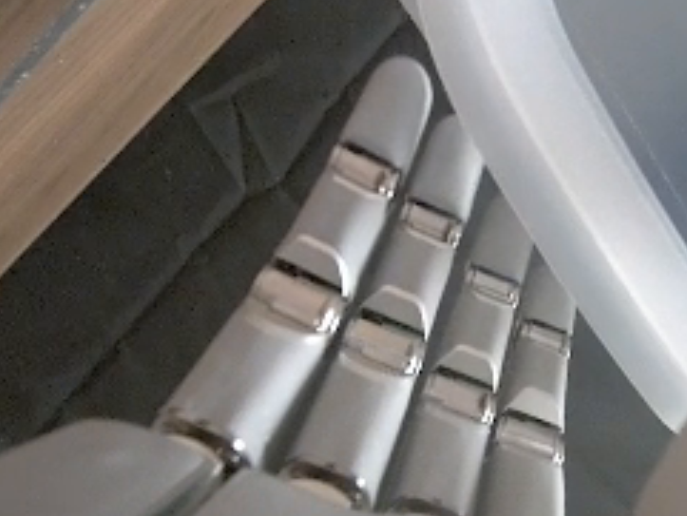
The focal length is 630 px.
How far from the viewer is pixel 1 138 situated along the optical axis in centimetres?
43.0

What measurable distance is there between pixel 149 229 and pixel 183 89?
125 millimetres

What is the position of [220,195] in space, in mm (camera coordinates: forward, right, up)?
(663, -106, 50)

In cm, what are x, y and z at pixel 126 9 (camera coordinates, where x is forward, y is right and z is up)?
(41.8, -11.2, 12.3)

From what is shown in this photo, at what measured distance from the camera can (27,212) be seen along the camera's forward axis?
0.575m

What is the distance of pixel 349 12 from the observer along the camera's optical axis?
618mm

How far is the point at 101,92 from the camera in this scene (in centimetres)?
49.2

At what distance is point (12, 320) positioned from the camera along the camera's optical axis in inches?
27.78

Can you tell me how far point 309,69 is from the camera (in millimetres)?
631

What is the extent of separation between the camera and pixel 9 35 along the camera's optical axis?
34.8 centimetres

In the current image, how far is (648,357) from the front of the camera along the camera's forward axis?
0.411 feet

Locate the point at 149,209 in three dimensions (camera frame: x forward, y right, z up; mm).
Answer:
(671, -170, 36)

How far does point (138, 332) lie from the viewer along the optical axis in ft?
2.296
